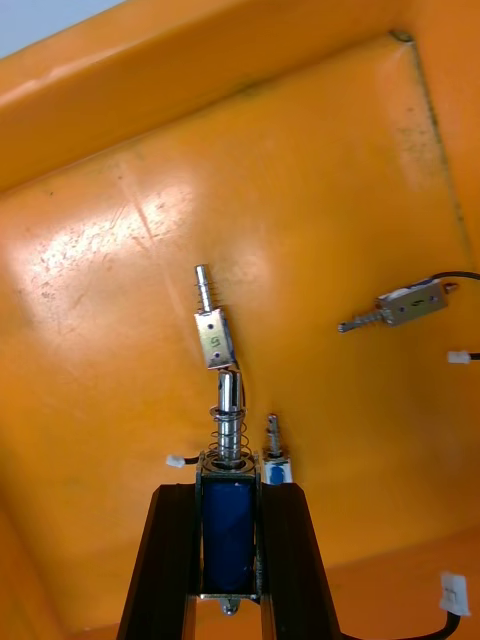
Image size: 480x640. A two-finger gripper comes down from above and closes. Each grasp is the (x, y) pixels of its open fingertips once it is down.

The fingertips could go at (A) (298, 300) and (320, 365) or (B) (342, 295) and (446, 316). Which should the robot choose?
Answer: B

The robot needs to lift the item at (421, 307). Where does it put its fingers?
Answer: [[374, 273], [395, 340]]

